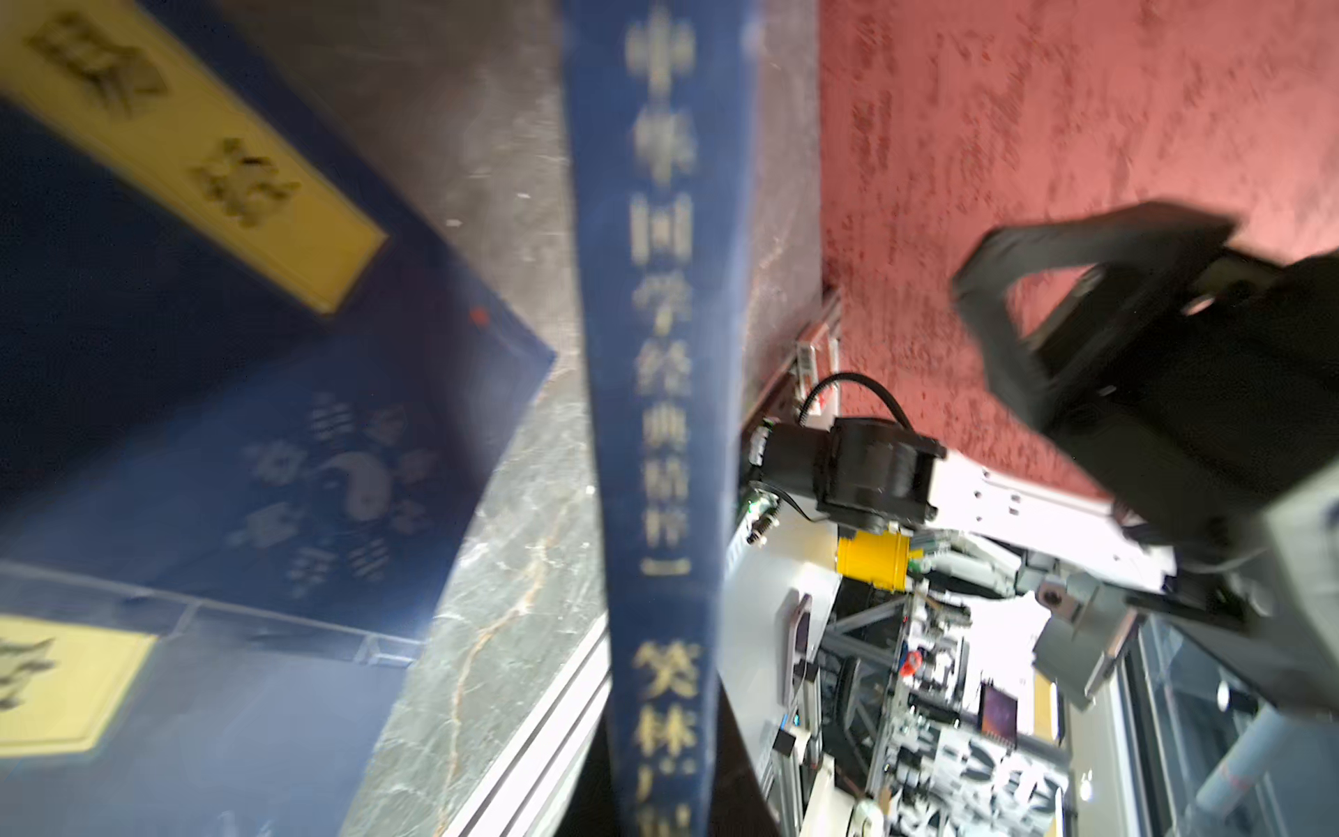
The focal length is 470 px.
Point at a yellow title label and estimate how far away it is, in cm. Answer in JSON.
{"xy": [132, 114], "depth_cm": 10.3}
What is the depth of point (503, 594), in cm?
22.7
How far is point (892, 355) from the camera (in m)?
0.67
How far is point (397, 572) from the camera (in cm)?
15.8
